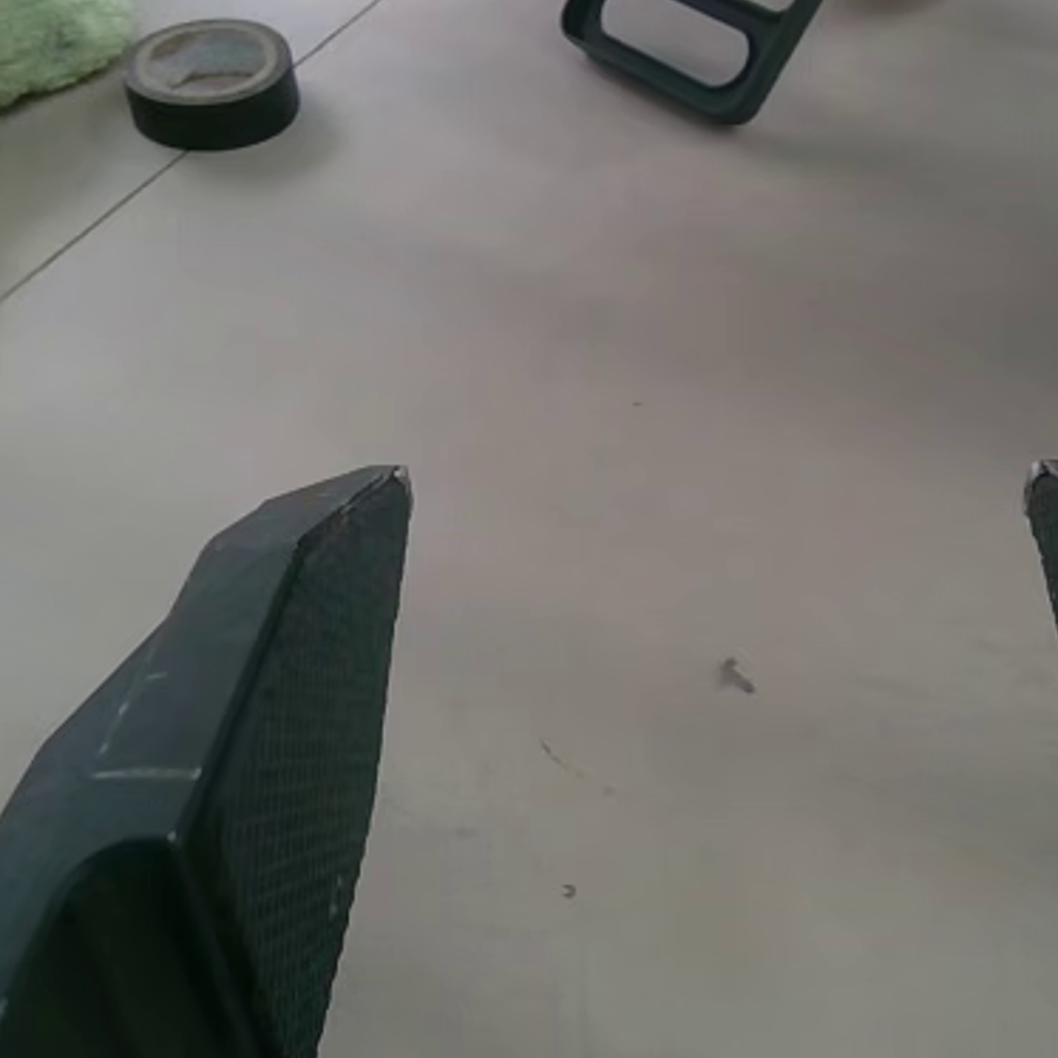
Sorting detections by x ascending, would the black tape roll come before or after an object sitting exactly at the image centre?

Before.

If this image were displayed normally, would the black tape roll show up on the left or right half?

Left.

